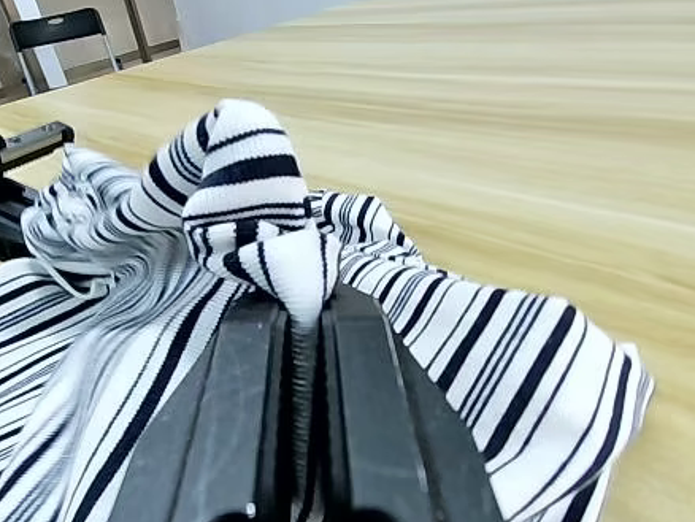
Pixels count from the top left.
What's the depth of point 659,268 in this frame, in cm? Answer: It's 19.7cm away.
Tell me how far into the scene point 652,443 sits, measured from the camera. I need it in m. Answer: Around 0.132m.
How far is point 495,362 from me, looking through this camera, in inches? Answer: Estimated at 5.7in.
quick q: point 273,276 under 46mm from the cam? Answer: no
